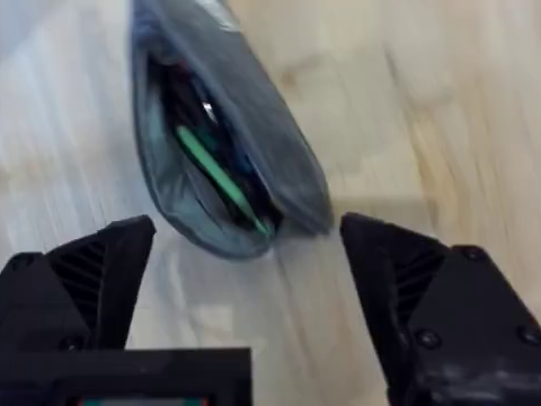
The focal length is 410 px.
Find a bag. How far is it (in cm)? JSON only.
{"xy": [233, 173], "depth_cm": 32.6}
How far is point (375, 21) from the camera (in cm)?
33.8
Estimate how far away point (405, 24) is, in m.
0.337
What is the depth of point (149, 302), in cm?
37.2
